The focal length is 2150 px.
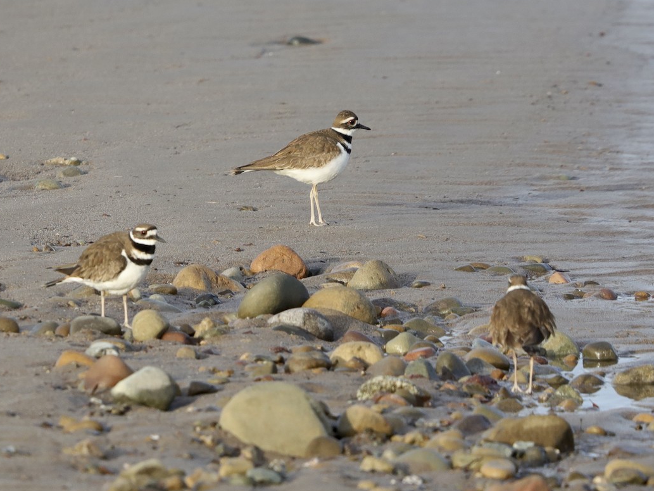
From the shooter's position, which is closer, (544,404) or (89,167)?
(544,404)

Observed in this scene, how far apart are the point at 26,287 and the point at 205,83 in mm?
12907

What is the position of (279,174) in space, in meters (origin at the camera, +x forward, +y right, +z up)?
(21.32, -0.47, 0.70)

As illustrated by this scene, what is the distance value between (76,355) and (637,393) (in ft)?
10.8

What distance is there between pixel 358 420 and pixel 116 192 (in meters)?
9.66

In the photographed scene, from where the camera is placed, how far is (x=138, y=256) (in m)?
13.8

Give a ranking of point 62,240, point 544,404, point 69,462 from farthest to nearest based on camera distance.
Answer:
point 62,240 > point 544,404 > point 69,462

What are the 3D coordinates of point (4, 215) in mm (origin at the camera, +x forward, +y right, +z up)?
(18088, -2723, 256)

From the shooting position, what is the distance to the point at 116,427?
10.2 meters

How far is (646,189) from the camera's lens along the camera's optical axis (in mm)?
21040

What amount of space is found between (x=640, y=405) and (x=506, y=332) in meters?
0.92

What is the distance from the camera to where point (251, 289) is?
1429 centimetres

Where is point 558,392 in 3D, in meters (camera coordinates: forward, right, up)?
(12.39, 1.33, -0.85)

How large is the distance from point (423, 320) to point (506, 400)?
2517mm

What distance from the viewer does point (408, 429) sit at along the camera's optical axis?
10677mm

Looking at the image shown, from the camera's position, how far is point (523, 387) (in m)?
12.7

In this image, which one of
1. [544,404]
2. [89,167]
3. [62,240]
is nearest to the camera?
[544,404]

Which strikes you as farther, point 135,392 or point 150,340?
point 150,340

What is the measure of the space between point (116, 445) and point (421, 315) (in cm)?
555

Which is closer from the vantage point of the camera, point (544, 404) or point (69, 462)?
point (69, 462)

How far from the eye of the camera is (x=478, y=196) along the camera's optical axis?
2076 centimetres

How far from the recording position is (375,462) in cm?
953

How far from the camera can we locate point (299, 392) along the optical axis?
33.8 feet
